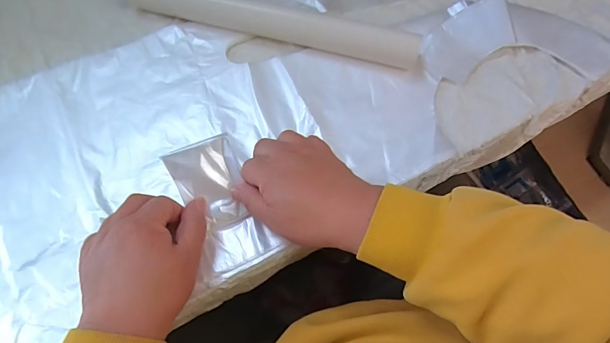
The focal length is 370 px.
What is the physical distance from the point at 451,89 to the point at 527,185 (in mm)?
371

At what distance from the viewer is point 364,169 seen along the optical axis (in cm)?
37.6

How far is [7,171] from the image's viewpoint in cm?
37.1

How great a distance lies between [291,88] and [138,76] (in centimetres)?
17.6

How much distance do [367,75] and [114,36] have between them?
30.9 centimetres

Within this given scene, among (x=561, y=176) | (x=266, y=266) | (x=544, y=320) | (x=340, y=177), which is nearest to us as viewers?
(x=544, y=320)

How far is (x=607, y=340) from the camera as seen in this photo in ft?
0.71

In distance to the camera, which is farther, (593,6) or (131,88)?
(593,6)

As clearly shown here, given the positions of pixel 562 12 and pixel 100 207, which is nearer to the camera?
pixel 100 207

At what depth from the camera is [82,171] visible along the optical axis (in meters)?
0.37

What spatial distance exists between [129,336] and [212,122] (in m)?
0.22

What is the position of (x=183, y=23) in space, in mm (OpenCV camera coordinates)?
(-148, -180, 449)

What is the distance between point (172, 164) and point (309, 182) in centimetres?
12.9

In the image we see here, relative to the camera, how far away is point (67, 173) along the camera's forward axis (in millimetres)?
370

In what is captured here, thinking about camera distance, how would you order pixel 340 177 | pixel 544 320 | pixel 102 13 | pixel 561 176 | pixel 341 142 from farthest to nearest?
pixel 561 176 → pixel 102 13 → pixel 341 142 → pixel 340 177 → pixel 544 320

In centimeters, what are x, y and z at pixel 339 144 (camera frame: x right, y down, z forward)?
(3.7, -2.8, 38.8)

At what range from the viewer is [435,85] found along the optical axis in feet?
1.36

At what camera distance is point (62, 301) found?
32.8 centimetres

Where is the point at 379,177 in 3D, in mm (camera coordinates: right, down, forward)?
(75, 6, 371)

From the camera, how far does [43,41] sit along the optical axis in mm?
436

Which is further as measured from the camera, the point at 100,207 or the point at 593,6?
the point at 593,6

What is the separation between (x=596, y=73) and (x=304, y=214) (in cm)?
39.0

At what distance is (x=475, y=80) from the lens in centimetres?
42.1
